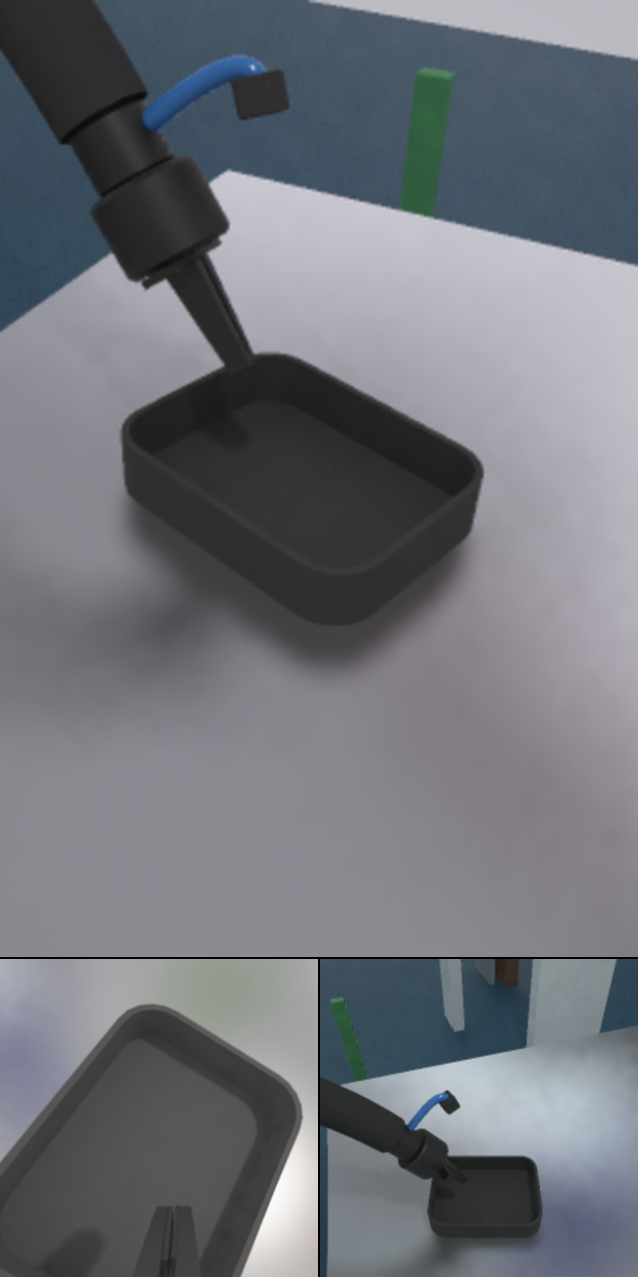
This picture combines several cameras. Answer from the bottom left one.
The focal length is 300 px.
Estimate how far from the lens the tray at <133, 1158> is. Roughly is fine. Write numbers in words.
Twenty-six centimetres
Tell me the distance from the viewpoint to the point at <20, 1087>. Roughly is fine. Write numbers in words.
Twenty-seven centimetres
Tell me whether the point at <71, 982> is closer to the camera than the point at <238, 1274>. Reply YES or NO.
NO
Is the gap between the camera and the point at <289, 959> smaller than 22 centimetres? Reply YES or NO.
NO
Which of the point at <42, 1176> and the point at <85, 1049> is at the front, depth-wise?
The point at <42, 1176>
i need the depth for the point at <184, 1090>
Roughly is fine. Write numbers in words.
Twenty-eight centimetres
